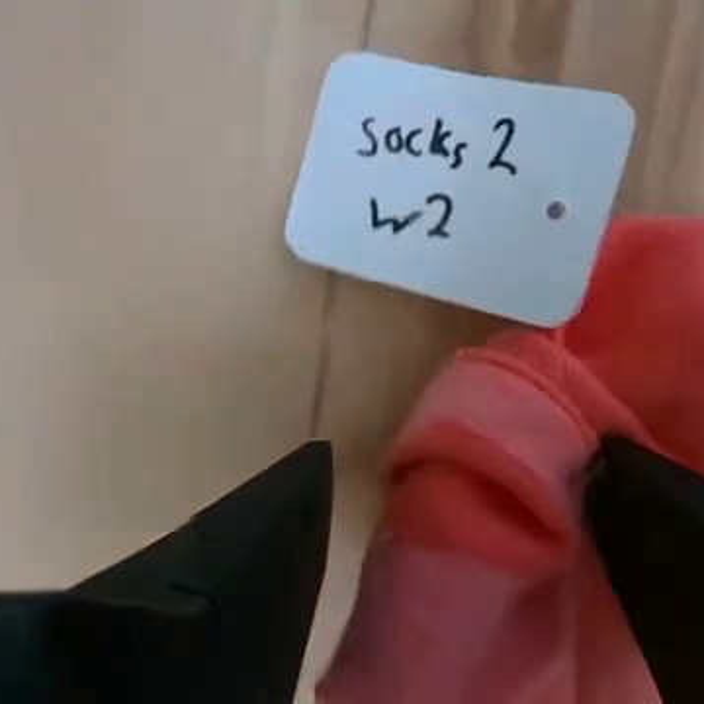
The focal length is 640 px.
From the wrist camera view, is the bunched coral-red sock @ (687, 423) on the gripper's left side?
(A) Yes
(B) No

(B) No

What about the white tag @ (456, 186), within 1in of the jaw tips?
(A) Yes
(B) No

(B) No

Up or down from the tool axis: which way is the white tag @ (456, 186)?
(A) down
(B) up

(B) up

